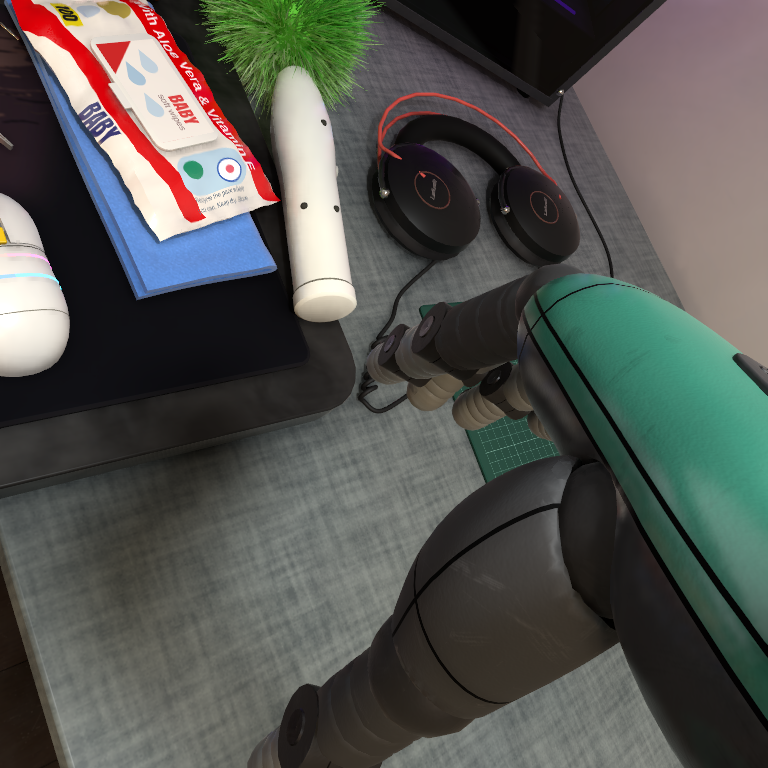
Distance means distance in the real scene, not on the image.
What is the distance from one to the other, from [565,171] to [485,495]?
0.889 metres

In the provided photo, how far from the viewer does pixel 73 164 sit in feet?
1.540

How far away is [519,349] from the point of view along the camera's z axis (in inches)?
5.08

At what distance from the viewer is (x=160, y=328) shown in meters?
0.460

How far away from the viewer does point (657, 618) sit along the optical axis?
0.080m

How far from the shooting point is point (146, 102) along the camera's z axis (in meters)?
0.477

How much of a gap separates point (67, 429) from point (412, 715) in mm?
346

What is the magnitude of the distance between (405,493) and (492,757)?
0.204 meters

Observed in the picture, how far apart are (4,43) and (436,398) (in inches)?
17.29

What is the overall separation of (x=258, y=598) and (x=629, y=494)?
40.9cm

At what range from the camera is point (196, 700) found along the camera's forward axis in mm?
416

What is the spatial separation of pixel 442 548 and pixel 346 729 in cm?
4.7

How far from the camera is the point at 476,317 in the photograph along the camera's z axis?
0.159 m

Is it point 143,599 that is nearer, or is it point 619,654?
point 143,599

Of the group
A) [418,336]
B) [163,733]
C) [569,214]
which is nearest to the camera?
[418,336]

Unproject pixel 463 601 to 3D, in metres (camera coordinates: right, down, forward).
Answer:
(0.012, 0.032, 0.102)

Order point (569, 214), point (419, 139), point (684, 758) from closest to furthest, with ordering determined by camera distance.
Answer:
point (684, 758) < point (419, 139) < point (569, 214)

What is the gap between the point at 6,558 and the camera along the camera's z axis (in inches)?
15.34

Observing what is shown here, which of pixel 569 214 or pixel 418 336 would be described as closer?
pixel 418 336

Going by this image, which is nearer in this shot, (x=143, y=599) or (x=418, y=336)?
(x=418, y=336)

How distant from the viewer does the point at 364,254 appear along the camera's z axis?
0.641 meters

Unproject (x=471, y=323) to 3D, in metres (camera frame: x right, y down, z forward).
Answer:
(0.020, -0.014, 0.160)

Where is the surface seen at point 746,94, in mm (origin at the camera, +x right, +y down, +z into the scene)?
(468, -374, 902)
